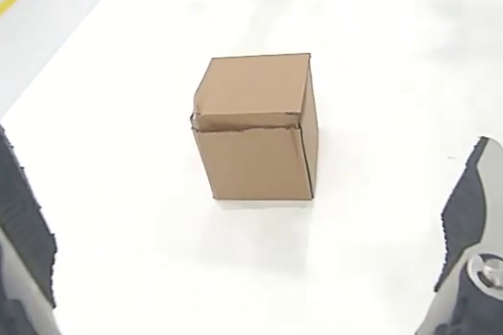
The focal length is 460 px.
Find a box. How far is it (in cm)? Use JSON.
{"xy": [256, 118], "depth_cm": 30.7}
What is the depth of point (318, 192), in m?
0.360
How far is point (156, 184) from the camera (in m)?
0.402
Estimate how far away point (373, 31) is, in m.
0.495
